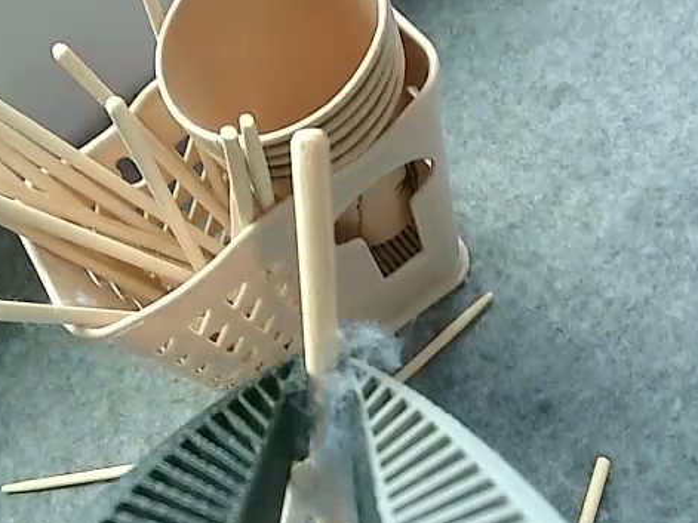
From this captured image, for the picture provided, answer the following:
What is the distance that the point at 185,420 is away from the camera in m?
0.355

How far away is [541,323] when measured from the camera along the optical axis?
0.332 meters

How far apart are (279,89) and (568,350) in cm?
18.3

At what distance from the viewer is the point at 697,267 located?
32.6 cm

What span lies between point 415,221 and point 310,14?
9.1 cm

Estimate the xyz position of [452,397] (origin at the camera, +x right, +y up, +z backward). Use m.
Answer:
(0.051, -0.067, -0.327)

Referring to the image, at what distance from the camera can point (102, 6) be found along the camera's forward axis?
0.410 m

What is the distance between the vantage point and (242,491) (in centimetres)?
9.6

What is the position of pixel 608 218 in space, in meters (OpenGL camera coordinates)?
(0.132, 0.022, -0.345)

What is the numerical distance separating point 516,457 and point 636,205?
5.58 inches

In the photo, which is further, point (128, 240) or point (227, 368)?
point (227, 368)

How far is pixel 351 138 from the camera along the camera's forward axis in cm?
20.0

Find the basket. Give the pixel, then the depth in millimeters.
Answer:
[215,329], 240 millimeters

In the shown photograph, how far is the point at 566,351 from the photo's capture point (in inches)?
12.70

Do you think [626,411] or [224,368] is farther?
[626,411]

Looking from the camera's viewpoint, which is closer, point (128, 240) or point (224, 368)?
point (128, 240)

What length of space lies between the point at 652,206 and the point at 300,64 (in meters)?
0.199

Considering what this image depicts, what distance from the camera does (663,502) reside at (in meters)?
0.290
